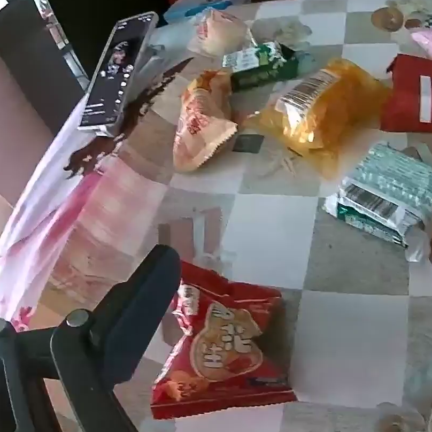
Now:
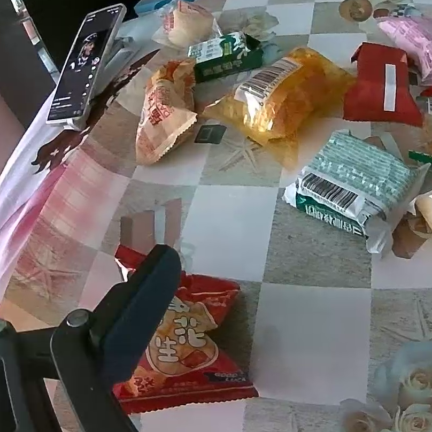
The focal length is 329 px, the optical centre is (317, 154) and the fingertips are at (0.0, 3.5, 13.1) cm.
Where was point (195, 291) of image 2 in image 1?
[238, 298]
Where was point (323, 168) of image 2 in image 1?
[364, 179]
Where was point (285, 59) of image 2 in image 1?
[323, 70]
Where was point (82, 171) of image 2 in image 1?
[119, 179]
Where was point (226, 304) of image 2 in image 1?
[268, 311]
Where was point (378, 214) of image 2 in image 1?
[417, 224]
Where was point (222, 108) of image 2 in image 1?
[261, 119]
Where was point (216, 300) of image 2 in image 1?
[259, 307]
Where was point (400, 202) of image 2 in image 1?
out of view
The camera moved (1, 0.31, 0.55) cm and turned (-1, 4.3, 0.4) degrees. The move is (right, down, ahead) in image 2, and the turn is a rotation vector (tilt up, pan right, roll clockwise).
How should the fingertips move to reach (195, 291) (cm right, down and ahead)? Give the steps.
In image 1: (238, 298)
Lens distortion: too large to triangulate
Depth ≈ 15.3 cm
Right of the camera ≈ -6.4 cm
Down from the camera ≈ 7.1 cm
Offset = (right, down, depth) - fingertips = (-6.4, 7.1, 15.3) - (0.0, 3.5, 13.1) = (-6.4, 3.6, 2.2) cm
Between the fingers? no
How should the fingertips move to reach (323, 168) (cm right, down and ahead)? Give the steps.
In image 1: (364, 179)
Lens distortion: small
With the camera's turn undone = (364, 179) rotated by (1, -4.3, -0.4) degrees = (339, 173)
Parallax in x = 339 - 323 = 16 px
Pixels from centre = 339 - 317 = 22 px
Depth = (focal length * move right - pixels from centre * move ahead) / parallax = (329 * 1 - 22 * 0.55) / 16 = (329 - 12.1) / 16 = 316.9 / 16 = 19.8 cm
Right of the camera = (x - centre x) * depth / focal length = (323 - 317) * 19.8 / 329 = 0.4 cm
Down from the camera = (y - centre y) * depth / focal length = (168 - 154) * 19.8 / 329 = 0.8 cm
Offset = (right, down, depth) - fingertips = (0.4, 0.8, 19.8) - (0.0, 3.5, 13.1) = (0.4, -2.7, 6.7) cm
Between the fingers? no
